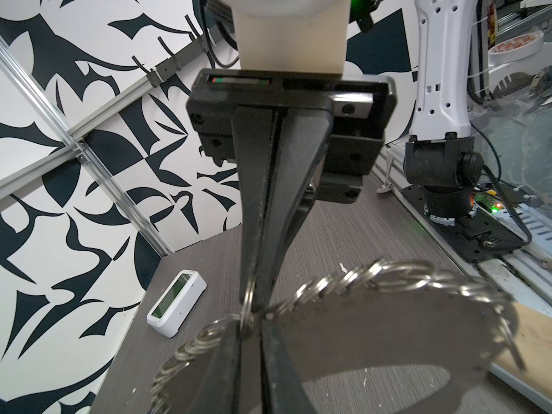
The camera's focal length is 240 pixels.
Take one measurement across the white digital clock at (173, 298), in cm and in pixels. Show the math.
Actual span ~ 7.6 cm
Opposite edges: (164, 291), (189, 311)
Apparent span = sqrt((189 - 164)**2 + (311 - 291)**2) = 32 px
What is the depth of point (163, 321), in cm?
50.2
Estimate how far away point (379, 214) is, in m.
0.50
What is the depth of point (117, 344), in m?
0.61
